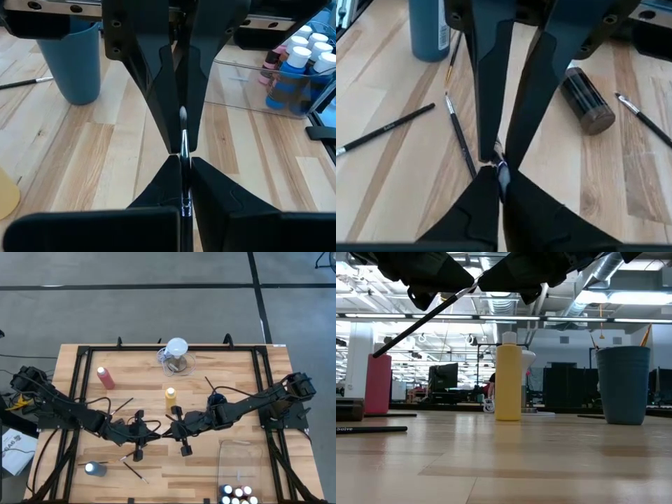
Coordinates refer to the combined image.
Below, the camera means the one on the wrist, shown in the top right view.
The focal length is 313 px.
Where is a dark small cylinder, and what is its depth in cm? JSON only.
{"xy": [584, 101], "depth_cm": 32.9}
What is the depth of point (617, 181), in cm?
30.2
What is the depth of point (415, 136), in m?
0.319
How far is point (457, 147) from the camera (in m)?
0.313
